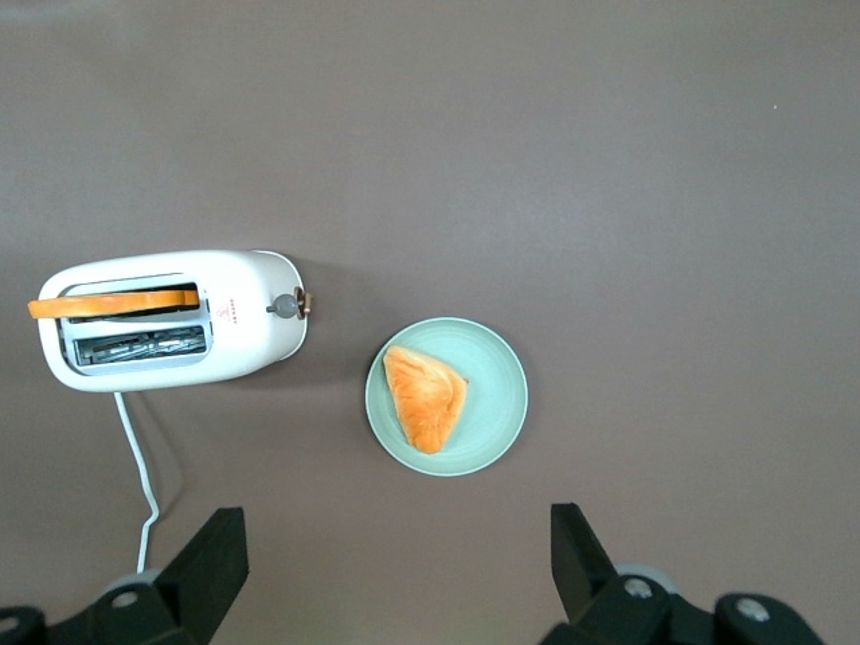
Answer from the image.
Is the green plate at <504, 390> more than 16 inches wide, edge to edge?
No.
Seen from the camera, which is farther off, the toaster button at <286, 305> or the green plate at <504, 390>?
The green plate.
